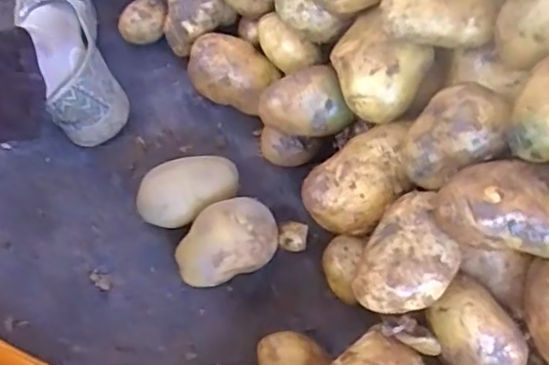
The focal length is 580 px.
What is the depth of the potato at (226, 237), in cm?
54.9
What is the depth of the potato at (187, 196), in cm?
56.8
